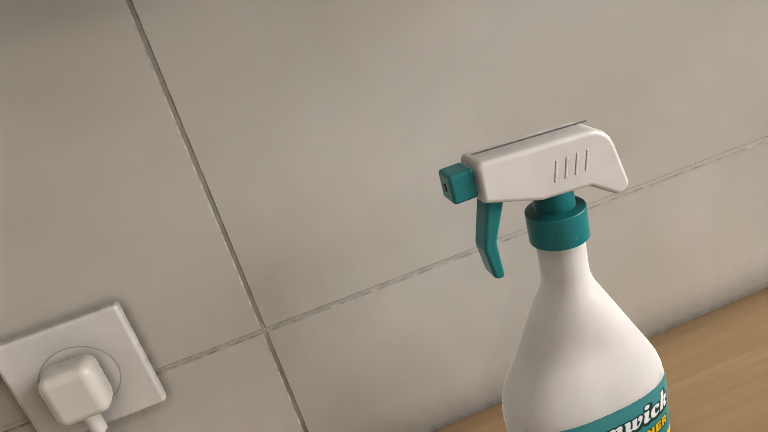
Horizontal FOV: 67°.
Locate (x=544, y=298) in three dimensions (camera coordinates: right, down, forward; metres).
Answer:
(0.092, 0.047, 0.334)

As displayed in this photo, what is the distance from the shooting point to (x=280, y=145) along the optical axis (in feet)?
1.264

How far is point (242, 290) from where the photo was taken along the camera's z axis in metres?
0.412

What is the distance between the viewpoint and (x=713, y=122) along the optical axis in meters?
0.478

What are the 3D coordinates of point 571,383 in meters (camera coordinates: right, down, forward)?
(0.108, 0.096, 0.336)

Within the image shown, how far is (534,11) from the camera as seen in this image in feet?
1.324

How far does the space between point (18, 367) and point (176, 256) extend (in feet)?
0.400

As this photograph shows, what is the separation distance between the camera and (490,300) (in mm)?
474

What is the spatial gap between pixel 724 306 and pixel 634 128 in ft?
0.707

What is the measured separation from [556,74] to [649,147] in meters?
0.109

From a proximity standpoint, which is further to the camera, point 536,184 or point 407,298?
point 407,298

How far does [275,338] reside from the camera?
0.431 meters

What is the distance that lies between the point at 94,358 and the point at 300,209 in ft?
0.547

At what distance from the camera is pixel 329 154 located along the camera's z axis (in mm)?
397

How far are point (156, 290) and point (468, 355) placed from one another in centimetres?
25.1

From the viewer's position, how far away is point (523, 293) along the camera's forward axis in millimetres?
481

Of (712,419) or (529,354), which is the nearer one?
(529,354)

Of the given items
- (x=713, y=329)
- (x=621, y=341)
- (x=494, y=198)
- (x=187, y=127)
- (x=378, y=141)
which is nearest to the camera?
(x=494, y=198)

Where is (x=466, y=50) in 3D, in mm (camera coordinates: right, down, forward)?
(56, -113, 399)

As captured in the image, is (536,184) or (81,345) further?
(81,345)

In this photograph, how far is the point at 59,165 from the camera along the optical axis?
1.156 ft

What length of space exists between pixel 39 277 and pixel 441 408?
0.322m

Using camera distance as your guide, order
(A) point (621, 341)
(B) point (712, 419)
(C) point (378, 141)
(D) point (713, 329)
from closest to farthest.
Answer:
(A) point (621, 341), (C) point (378, 141), (B) point (712, 419), (D) point (713, 329)
